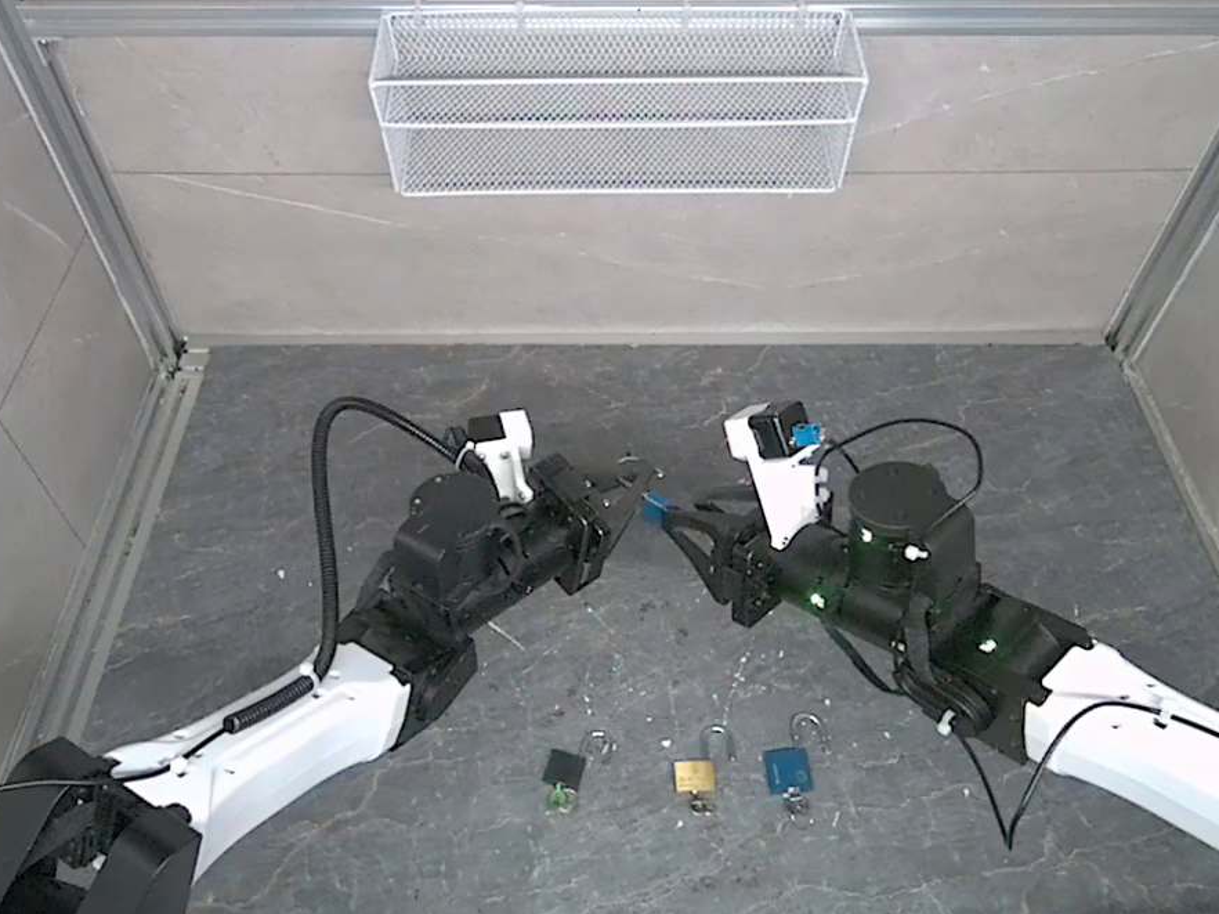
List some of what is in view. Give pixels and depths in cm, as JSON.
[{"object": "teal blue padlock", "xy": [788, 766], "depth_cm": 88.7}, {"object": "brass padlock", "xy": [698, 773], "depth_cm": 89.6}, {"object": "white wire mesh basket", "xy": [454, 120], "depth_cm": 95.6}, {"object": "black padlock", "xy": [563, 770], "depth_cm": 88.3}]
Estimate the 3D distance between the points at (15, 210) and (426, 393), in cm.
45.1
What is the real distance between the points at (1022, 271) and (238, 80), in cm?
89.4
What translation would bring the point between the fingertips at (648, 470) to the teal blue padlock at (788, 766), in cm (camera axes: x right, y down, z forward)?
12.7, 26.4, 9.3
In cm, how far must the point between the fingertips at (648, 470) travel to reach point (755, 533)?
13.3
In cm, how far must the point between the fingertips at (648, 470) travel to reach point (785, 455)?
16.8
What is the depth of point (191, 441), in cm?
113.8
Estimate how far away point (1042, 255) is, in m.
1.179
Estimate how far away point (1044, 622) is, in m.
0.585
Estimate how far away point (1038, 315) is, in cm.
125.1
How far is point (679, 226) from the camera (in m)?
1.142
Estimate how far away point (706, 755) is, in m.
0.905
